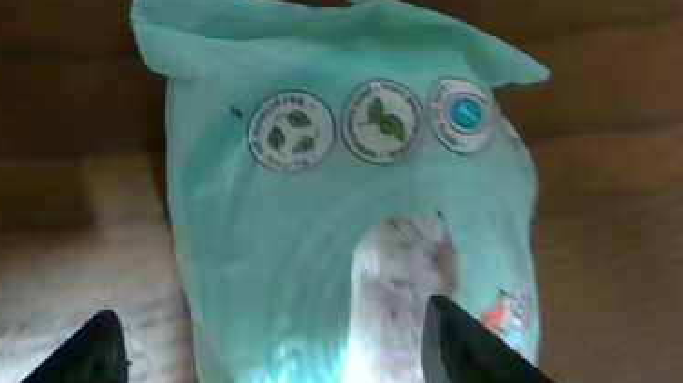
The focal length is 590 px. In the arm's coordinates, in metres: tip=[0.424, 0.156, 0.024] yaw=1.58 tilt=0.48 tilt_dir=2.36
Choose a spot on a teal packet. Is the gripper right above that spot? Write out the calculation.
Teal packet: at (346, 146)
Going straight down, the gripper lands at: (246, 344)
Offset right in the image ≈ 0.015 m
Offset up in the image ≈ 0.034 m
Image right, in the arm's axes = (cos(yaw), sin(yaw)) = (cos(1.58), sin(1.58)) = (-0.009, 1.000)
Image up, in the arm's axes = (-sin(yaw), cos(yaw)) = (-1.000, -0.009)
Move = offset right × image right + offset up × image up = 0.015 × (-0.009, 1.000) + 0.034 × (-1.000, -0.009) = (-0.034, 0.015) m
Target = tip + move = (0.424, 0.156) + (-0.034, 0.015) = (0.390, 0.171) m
Length of the move = √((-0.034)² + 0.015²) = 0.037 m
Lined up (within 0.02 m)? 0.037 ≥ 0.02, so no
